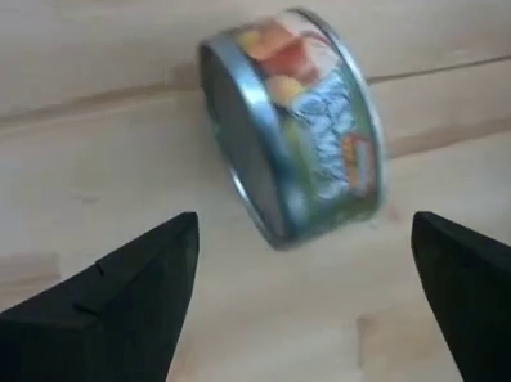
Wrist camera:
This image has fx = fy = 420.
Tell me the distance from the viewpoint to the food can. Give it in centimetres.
about 11.8 cm
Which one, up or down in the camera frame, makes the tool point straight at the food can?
up
